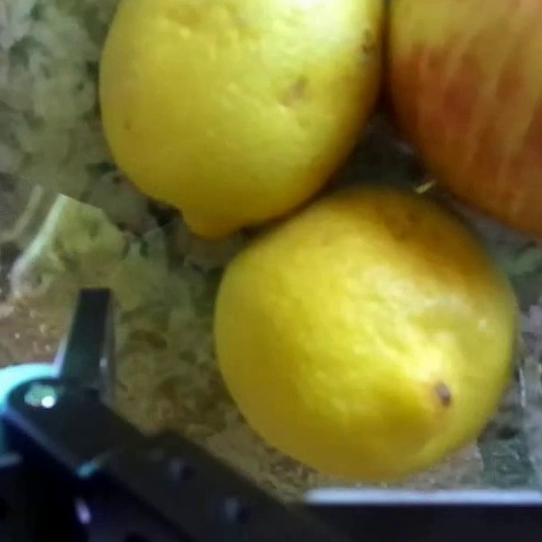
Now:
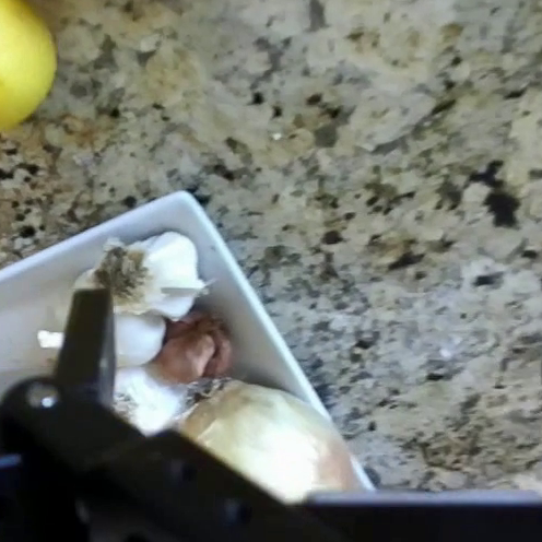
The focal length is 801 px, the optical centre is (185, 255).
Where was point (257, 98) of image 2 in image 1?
out of view
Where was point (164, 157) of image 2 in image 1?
out of view
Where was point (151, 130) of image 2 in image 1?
out of view
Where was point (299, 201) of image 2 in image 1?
out of view
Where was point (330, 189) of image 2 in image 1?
out of view
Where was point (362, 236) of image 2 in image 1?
out of view
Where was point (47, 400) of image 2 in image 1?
on the gripper
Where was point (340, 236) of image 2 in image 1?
out of view
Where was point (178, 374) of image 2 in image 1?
out of view
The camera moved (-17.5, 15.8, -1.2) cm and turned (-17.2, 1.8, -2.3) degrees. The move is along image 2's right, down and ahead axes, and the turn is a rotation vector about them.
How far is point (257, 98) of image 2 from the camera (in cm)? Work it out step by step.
In image 1: out of view, so can't triangulate
Depth: about 34.0 cm
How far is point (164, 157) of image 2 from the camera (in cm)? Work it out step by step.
In image 1: out of view, so can't triangulate
Depth: about 35.6 cm
